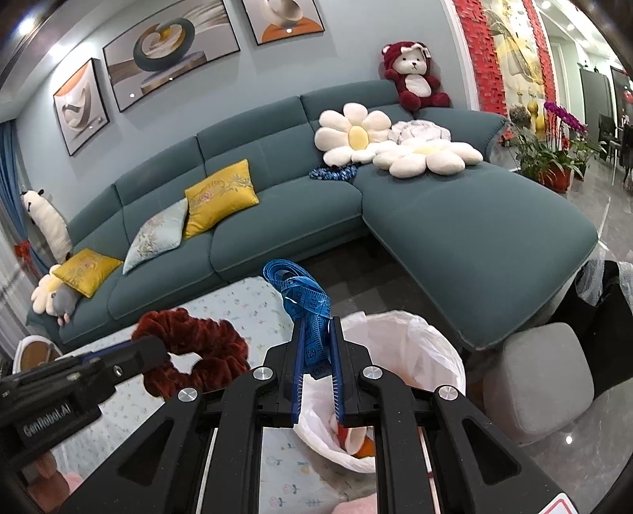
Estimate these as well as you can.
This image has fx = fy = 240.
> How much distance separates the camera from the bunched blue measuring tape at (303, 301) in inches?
4.7
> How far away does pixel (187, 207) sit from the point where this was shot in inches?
48.7
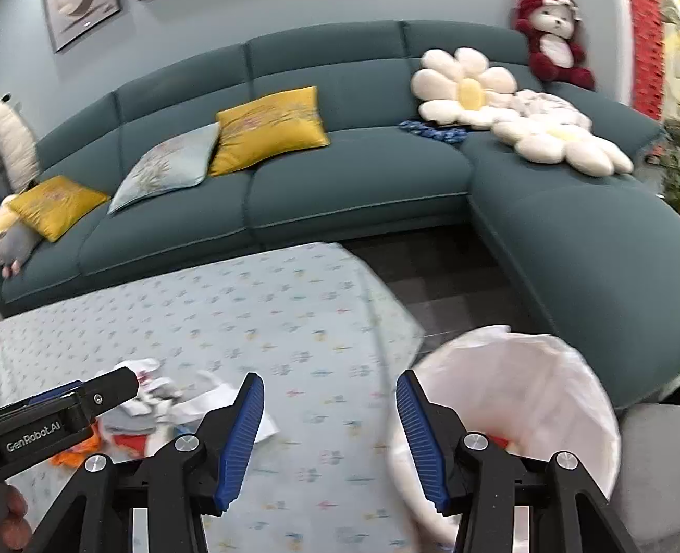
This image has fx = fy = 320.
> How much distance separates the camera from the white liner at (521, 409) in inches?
14.5
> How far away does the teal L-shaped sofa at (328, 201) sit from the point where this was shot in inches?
35.7
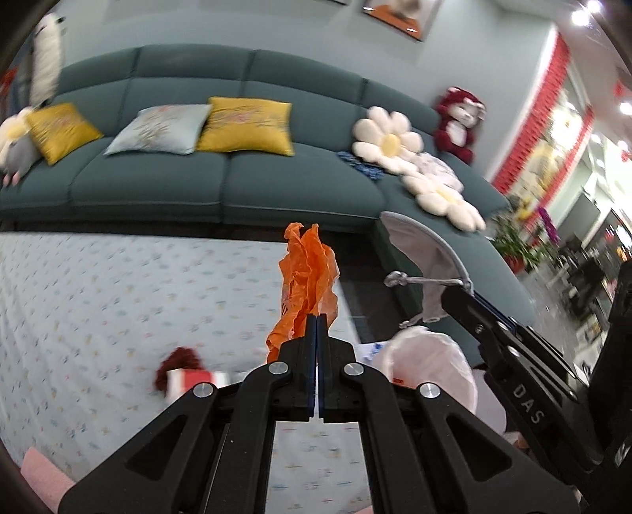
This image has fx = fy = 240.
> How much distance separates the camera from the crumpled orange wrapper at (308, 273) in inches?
6.4
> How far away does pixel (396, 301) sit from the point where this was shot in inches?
46.7
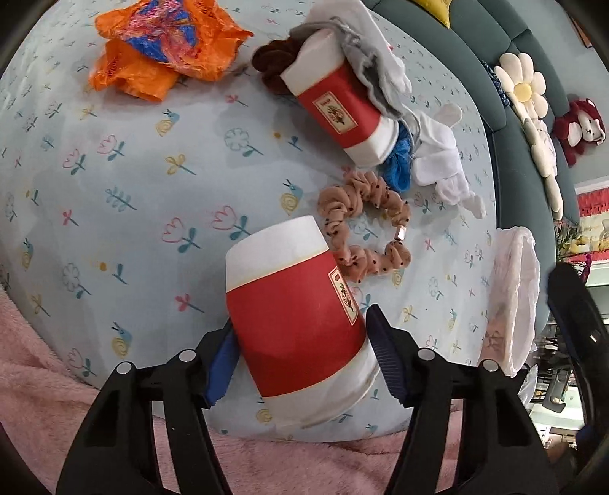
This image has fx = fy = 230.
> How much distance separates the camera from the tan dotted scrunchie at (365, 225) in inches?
6.4
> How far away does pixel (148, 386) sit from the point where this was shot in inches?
2.3
